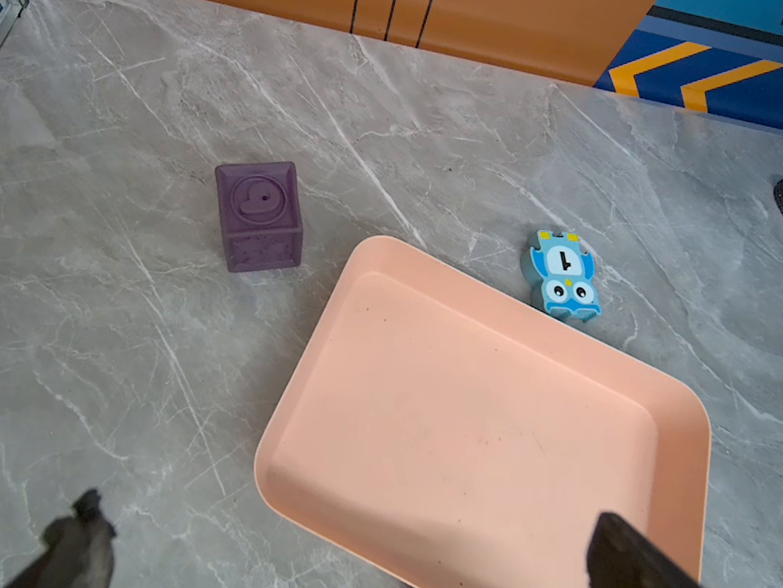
Input: To approach the dark purple cube seen at (260,213) from the side facing the small blue cartoon toy seen at (557,262), do I come in from the left or right, in the camera view?
Output: right
Input: Suppose the dark purple cube seen at (260,213) is rotated so it points at the small blue cartoon toy seen at (557,262). Does it then point right or left in the camera's view?
Output: right
